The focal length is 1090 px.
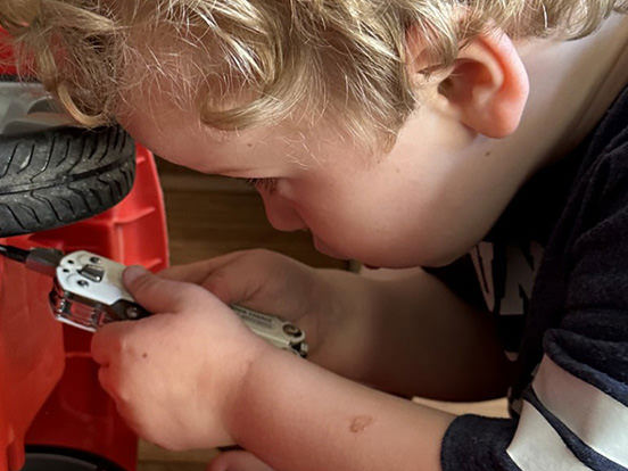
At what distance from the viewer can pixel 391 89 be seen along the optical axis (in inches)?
23.3

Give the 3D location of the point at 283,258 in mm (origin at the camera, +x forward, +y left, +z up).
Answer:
(903, 25, -19)

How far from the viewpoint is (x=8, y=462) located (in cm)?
71

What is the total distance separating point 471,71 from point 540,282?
0.58 feet

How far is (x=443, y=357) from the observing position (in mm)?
984

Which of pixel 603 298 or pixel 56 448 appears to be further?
pixel 56 448

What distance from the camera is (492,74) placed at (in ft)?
2.01

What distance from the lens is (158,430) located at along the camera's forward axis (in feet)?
2.28

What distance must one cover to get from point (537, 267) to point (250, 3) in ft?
1.18

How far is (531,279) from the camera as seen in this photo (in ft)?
2.78

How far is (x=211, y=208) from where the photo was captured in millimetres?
1628

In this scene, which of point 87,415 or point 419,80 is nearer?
point 419,80

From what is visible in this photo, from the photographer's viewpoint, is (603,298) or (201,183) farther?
(201,183)

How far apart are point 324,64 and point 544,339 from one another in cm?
21

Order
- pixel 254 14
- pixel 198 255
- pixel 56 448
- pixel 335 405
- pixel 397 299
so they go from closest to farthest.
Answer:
pixel 254 14, pixel 335 405, pixel 56 448, pixel 397 299, pixel 198 255

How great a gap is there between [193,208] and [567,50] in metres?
1.02

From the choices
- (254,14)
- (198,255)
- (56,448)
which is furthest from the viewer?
(198,255)

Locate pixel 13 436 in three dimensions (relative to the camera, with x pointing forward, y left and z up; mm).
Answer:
(684, 192, -128)

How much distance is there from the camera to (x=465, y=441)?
0.63 metres

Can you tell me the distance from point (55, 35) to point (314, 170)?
172 mm

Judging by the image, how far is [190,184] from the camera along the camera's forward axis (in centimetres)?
169

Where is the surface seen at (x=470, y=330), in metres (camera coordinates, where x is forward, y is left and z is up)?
(0.99, -0.14, -0.09)

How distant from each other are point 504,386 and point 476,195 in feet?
1.16
